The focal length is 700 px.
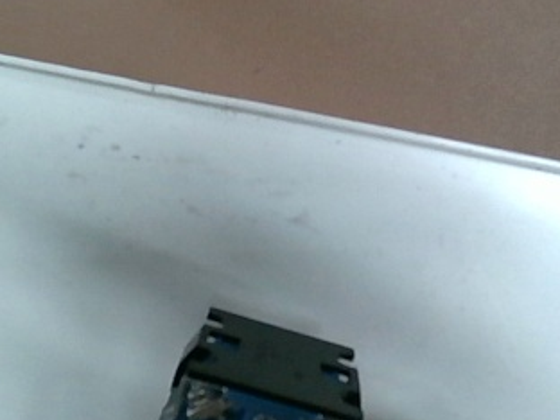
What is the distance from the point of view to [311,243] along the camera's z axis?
17.1 cm

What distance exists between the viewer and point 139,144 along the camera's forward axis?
0.176 m

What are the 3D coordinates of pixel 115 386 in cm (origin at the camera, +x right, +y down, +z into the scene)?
(-4.4, 4.7, 18.5)

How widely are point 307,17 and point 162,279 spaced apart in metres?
0.164

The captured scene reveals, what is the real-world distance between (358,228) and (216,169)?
3.8 cm

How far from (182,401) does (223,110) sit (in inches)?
2.82

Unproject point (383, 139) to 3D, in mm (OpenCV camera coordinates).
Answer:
(24, -17, 164)

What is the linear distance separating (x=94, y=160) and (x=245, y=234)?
44mm

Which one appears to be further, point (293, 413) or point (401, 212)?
point (401, 212)

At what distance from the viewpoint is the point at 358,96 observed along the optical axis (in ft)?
0.984

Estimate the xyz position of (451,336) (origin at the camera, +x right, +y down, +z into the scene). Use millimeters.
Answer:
(42, 31, 167)

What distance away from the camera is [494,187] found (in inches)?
6.32

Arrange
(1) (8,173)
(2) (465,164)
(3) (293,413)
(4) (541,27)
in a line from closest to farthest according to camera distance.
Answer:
(3) (293,413) < (2) (465,164) < (1) (8,173) < (4) (541,27)

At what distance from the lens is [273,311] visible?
0.573ft

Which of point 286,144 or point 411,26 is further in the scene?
point 411,26

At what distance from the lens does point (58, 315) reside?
0.618 ft

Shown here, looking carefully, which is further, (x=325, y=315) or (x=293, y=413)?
(x=325, y=315)

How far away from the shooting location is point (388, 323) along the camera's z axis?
0.557 ft

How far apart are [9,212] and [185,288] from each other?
0.053 m

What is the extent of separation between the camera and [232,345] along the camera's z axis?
0.152m

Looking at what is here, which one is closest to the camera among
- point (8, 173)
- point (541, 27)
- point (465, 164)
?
point (465, 164)

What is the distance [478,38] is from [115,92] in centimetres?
17.2

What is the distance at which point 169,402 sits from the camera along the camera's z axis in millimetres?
138
